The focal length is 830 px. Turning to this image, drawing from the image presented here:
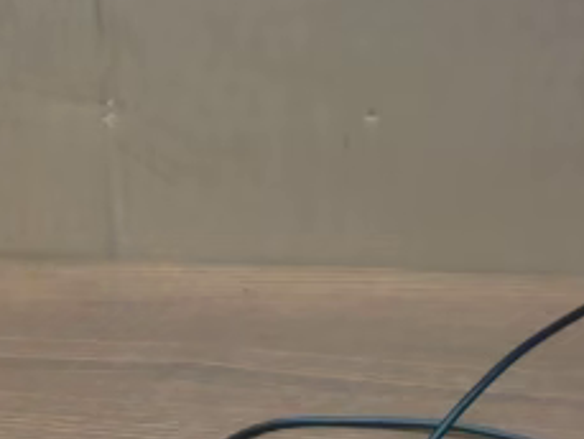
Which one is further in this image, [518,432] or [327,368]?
[327,368]

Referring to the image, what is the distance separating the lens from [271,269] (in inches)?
24.71

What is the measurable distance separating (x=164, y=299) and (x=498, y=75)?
27.2 centimetres

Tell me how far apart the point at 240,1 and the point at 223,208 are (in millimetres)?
150

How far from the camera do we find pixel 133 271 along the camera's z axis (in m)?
0.622

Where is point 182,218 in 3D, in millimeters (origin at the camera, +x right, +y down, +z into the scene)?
(-85, -1, 634)

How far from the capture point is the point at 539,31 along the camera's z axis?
57.5 centimetres

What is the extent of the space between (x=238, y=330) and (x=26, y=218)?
0.722 feet

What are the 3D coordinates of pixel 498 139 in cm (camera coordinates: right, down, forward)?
(13.9, -5.4, 59.9)

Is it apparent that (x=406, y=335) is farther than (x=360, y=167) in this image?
No

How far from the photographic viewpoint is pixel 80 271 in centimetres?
62.1

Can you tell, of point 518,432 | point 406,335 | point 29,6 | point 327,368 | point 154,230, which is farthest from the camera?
point 154,230

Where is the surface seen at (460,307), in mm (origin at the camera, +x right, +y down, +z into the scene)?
(110, 60, 571)

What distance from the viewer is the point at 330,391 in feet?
1.546

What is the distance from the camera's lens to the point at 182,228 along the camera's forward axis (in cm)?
63.7

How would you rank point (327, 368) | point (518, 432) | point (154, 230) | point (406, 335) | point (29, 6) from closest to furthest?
point (518, 432) → point (327, 368) → point (406, 335) → point (29, 6) → point (154, 230)

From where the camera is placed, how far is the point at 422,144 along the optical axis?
1.981ft

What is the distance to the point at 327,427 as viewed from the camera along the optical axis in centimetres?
43.9

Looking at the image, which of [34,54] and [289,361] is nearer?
[289,361]

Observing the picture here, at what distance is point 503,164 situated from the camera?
60.5 centimetres

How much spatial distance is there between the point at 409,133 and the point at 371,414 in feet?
0.744

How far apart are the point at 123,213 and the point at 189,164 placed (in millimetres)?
67

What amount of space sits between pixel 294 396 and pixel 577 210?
265mm
